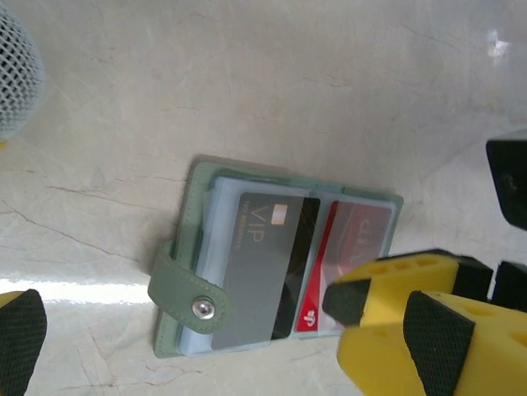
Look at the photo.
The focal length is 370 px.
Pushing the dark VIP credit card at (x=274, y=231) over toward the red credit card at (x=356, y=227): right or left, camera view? right
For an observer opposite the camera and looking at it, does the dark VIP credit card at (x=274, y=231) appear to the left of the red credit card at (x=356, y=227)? no
